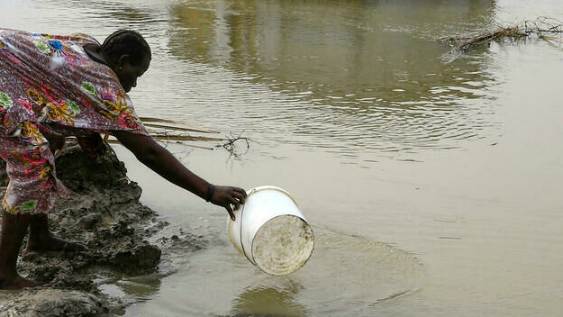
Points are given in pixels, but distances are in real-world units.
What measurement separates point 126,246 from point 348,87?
3455mm

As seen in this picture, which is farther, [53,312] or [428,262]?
[428,262]

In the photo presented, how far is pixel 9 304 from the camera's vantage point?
131 inches

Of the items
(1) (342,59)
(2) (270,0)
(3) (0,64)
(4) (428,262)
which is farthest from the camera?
(2) (270,0)

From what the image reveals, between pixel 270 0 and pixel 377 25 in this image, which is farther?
pixel 270 0

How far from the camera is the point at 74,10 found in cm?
1077

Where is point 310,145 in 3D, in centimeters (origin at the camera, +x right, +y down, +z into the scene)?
(18, -8, 554)

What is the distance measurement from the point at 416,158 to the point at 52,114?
8.68ft

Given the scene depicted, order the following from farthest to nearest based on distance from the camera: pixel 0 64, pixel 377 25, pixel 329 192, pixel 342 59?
1. pixel 377 25
2. pixel 342 59
3. pixel 329 192
4. pixel 0 64

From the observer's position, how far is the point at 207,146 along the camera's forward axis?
18.1ft

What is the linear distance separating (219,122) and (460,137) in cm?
158

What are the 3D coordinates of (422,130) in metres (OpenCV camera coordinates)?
(0.92, -0.19, 5.91)

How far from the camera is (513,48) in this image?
8.63 m

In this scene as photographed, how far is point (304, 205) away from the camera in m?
4.56

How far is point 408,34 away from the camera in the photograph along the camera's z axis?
9.32 m

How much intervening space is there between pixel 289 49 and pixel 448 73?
1675 mm

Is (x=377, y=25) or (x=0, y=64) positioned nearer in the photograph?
(x=0, y=64)

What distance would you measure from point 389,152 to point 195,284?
6.65 ft

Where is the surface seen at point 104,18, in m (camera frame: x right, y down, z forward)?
(-1.98, -1.57, 10.28)

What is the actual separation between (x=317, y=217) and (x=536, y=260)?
105 centimetres

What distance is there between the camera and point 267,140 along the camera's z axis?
5.64 meters

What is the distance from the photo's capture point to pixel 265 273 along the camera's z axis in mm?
3696

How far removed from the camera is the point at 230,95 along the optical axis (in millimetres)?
6786
